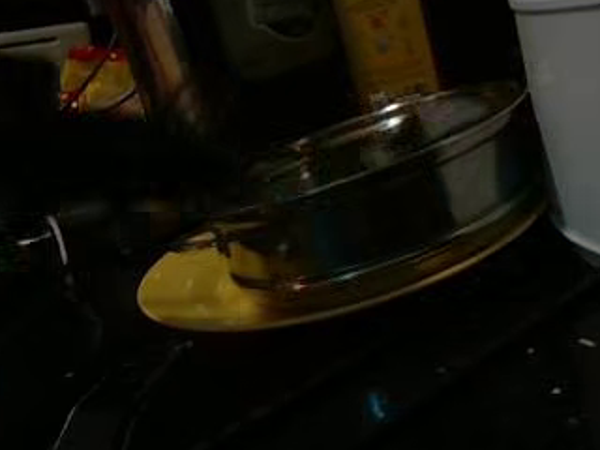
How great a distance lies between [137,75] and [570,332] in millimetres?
421

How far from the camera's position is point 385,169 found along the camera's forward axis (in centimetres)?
31.3

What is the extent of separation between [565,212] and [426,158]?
0.07 m

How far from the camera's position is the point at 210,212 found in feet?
1.09

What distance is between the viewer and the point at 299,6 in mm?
576

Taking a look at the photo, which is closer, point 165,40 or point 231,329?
point 231,329

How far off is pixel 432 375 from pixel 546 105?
12.5 centimetres

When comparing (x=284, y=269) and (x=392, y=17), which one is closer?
(x=284, y=269)

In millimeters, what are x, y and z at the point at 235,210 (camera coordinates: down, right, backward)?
(-6, -28, -330)

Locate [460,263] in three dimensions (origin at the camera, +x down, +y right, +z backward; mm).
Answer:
(16, 69, -323)

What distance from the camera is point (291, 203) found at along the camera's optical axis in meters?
0.32

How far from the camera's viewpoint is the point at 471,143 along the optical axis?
324 millimetres

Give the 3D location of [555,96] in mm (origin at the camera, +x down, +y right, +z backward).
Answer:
(-52, 102, -299)

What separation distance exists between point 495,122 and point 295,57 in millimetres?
278

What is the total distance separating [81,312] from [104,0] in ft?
0.74

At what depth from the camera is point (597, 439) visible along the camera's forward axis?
214 millimetres

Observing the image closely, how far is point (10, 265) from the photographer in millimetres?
483

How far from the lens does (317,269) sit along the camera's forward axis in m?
0.33

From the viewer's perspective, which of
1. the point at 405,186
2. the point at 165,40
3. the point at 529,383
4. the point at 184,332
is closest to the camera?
the point at 529,383

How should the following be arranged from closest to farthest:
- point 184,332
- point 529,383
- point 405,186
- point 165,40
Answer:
point 529,383, point 405,186, point 184,332, point 165,40

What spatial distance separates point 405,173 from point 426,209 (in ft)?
0.06

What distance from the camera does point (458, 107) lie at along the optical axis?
0.41 metres

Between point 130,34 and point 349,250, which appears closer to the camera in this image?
point 349,250
